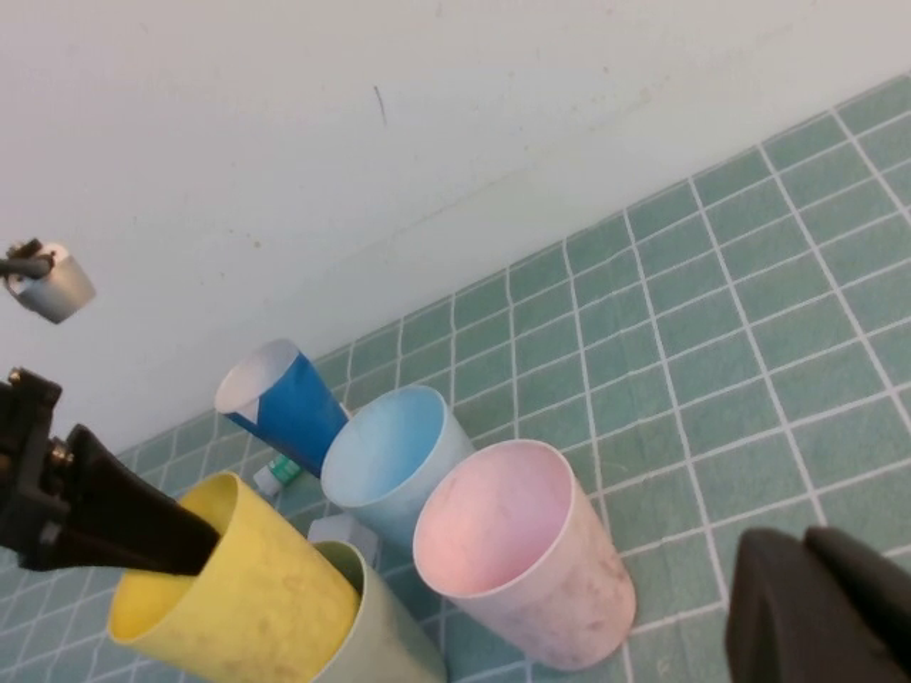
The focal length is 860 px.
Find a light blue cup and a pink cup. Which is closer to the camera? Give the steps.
Light blue cup: at (403, 441), depth ≈ 43.9 cm
Pink cup: at (514, 547), depth ≈ 37.7 cm
Comparison: 37.7 < 43.9
Answer: pink cup
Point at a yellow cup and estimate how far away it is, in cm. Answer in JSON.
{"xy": [266, 612], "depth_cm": 31.4}
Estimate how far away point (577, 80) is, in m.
0.517
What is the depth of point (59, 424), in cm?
71.9
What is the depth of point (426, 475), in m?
0.386
